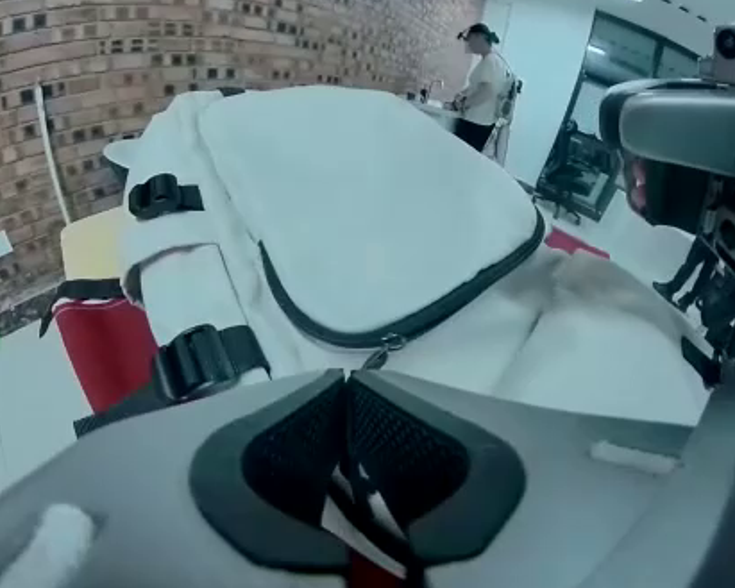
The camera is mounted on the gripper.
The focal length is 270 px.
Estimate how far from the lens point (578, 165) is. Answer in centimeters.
274.4
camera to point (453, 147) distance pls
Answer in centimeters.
25.9
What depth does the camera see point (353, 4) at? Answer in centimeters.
100.8
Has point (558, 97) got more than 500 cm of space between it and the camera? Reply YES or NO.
NO
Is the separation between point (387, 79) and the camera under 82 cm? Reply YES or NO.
NO
